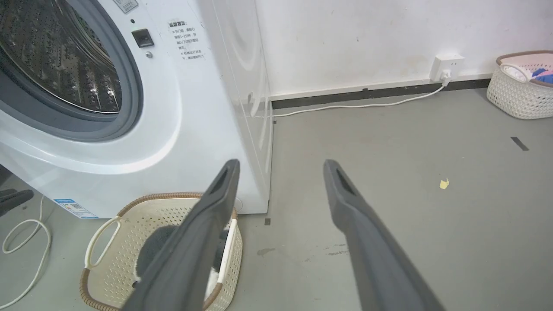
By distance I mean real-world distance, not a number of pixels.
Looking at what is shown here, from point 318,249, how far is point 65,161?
0.62 m

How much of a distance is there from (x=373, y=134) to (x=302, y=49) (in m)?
0.40

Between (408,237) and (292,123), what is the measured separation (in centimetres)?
55.9

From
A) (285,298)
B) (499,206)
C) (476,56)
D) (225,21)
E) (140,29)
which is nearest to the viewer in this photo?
(140,29)

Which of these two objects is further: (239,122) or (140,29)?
(239,122)

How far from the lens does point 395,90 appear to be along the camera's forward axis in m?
0.85

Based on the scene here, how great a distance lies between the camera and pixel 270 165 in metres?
0.71

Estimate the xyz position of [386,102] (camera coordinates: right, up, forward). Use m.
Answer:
(0.459, 0.206, 0.859)

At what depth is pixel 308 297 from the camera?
1.454 ft

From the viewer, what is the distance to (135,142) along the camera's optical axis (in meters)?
0.42

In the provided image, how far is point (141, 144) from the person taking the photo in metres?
0.43

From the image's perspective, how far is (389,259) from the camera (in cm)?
6.1

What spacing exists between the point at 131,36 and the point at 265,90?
0.51 m

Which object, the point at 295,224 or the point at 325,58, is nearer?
the point at 295,224

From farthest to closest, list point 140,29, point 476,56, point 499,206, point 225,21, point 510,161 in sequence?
point 476,56 > point 510,161 > point 499,206 > point 225,21 > point 140,29

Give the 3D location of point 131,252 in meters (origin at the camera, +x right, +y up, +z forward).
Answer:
(-0.346, -0.243, 0.500)

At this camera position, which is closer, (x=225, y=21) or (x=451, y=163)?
(x=225, y=21)

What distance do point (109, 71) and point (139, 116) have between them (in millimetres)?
219

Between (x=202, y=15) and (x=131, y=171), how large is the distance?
36.9 centimetres

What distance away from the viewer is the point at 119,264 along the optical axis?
46.6cm

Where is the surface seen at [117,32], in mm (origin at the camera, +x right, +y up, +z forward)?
(-218, 166, 285)

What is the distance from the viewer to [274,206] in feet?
2.02

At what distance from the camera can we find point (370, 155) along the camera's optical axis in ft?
2.28
